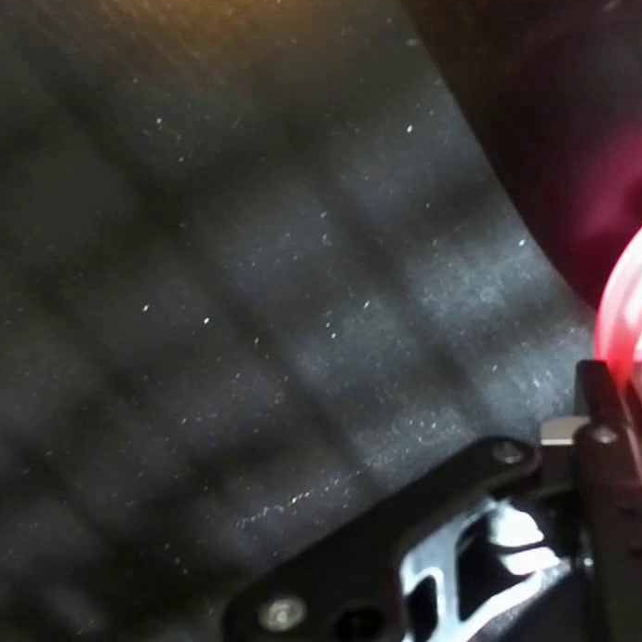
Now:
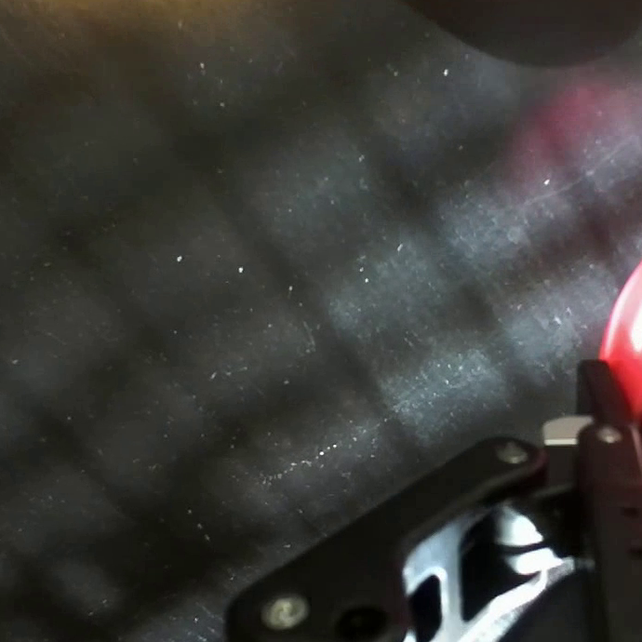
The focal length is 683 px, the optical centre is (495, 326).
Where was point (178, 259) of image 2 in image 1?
[144, 308]
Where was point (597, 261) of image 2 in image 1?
[579, 325]
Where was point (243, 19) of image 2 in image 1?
[198, 74]
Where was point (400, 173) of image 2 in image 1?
[365, 230]
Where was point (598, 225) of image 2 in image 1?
[578, 288]
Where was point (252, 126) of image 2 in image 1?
[212, 181]
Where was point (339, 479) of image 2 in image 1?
[312, 526]
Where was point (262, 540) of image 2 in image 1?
[239, 578]
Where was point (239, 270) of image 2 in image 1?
[205, 321]
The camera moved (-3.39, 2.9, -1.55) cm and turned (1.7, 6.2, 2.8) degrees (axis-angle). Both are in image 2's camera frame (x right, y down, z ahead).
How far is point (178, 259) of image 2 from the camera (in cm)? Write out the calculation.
Match in image 1: (144, 308)
Lens distortion: small
With the camera's turn undone = (144, 308) rotated by (-1.7, -6.2, -2.8) degrees = (45, 348)
Parallax in x = 45 - 178 = -133 px
Pixels from centre = 45 - 495 = -450 px
Depth = (focal length * move right - pixels from centre * move ahead) / parallax = (683 * (-3.39) - (-450) * (-1.55)) / (-133) = (-2315.37 - 697.5) / (-133) = -3012.87 / (-133) = 22.7 cm
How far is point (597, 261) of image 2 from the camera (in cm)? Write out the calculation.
Match in image 1: (579, 325)
Lens distortion: small
With the camera's turn undone = (579, 325) rotated by (-1.7, -6.2, -2.8) degrees = (505, 343)
Parallax in x = 505 - 597 = -92 px
Pixels from centre = 505 - 495 = 10 px
Depth = (focal length * move right - pixels from centre * move ahead) / parallax = (683 * (-3.39) - 10 * (-1.55)) / (-92) = (-2315.37 - (-15.5)) / (-92) = -2299.87 / (-92) = 25.0 cm
